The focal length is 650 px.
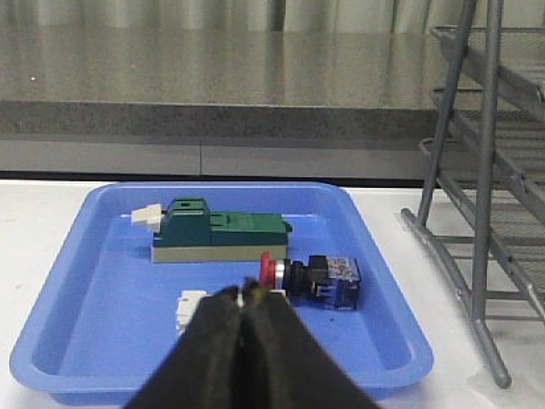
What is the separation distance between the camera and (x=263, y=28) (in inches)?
49.29

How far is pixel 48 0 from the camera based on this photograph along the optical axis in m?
1.232

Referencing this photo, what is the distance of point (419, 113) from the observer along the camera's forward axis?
72.6 cm

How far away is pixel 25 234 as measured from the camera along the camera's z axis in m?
0.610

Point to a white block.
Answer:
[191,311]

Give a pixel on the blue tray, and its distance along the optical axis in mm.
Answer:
(68, 342), 451 mm

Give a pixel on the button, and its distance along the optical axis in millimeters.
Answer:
(316, 278), 505 millimeters

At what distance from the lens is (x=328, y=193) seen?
2.170 ft

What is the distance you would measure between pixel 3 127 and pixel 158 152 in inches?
6.91

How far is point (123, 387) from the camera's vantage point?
0.377m

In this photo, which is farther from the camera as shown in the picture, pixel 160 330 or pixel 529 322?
pixel 529 322

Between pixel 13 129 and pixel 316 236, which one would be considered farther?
pixel 13 129

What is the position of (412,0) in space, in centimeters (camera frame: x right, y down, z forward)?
(26.5, -38.8, 124.4)

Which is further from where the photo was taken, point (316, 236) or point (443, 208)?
point (443, 208)

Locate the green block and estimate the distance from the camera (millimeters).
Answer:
(217, 233), 564 millimeters

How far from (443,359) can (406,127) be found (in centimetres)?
33.3

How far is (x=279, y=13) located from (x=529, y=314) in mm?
901

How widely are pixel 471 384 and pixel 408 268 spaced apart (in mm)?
156

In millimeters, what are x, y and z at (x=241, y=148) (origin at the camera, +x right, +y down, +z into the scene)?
(-36, -64, 742)

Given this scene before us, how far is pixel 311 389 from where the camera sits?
0.084 metres

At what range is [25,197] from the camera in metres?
0.691
